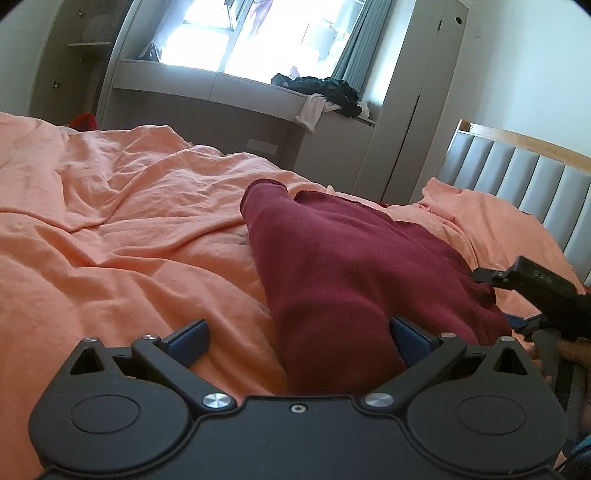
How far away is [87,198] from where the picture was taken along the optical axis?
296 mm

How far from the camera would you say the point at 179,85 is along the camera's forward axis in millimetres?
1337

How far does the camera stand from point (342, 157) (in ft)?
5.903

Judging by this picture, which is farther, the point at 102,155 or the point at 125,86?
the point at 125,86

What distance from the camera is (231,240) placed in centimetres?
26.5

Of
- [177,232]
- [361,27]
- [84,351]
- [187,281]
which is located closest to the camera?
[84,351]

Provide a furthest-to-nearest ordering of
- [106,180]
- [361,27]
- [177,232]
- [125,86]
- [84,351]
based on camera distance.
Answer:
[361,27], [125,86], [106,180], [177,232], [84,351]

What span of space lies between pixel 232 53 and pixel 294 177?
206.9cm

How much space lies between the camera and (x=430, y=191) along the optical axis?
3.064ft

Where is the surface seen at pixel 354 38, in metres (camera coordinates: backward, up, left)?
(-1.761, 1.827, -0.463)

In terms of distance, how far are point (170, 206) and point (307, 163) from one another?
5.116ft

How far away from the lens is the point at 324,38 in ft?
6.662

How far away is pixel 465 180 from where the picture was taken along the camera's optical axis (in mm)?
1285

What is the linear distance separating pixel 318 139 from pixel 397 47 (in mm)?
1001

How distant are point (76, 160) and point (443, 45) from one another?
242.4 centimetres

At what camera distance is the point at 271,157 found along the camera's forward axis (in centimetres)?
217.3

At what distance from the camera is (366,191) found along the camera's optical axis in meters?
1.968

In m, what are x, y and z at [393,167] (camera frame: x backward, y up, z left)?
(-1.921, 0.664, -0.708)

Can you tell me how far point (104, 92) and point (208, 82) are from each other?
0.649 meters

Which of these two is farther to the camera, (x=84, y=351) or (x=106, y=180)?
(x=106, y=180)

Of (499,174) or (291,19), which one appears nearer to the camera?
(499,174)

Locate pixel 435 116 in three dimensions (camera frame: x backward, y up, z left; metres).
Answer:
(-1.783, 1.093, -1.067)

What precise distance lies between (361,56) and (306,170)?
46.75 inches
